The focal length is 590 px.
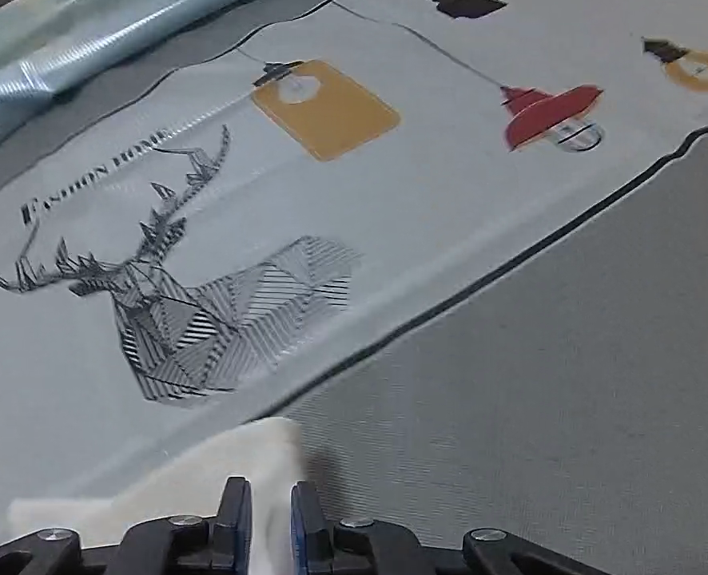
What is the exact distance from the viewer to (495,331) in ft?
0.791

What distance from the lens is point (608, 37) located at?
1.217ft

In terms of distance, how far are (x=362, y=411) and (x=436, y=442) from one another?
3.2 centimetres

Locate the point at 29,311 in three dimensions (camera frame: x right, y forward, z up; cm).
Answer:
(-18.7, 31.1, -1.1)

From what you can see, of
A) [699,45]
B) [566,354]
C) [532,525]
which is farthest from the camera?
[699,45]

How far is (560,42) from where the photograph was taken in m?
0.374

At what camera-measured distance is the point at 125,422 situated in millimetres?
248

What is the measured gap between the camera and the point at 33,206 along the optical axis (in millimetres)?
382

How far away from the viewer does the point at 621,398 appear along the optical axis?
0.693 feet

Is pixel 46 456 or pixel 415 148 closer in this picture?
pixel 46 456

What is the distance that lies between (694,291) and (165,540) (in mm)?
237

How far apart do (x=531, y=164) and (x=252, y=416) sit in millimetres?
190

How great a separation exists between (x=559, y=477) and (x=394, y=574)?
13.9 centimetres

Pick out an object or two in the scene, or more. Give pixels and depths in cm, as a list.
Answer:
- light blue blanket [85,36]: 52.2 cm

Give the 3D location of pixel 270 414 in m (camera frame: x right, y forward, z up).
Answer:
(-0.034, 0.239, -0.052)

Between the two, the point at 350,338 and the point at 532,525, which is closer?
the point at 532,525

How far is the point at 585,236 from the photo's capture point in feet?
0.865

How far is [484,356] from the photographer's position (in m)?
0.235
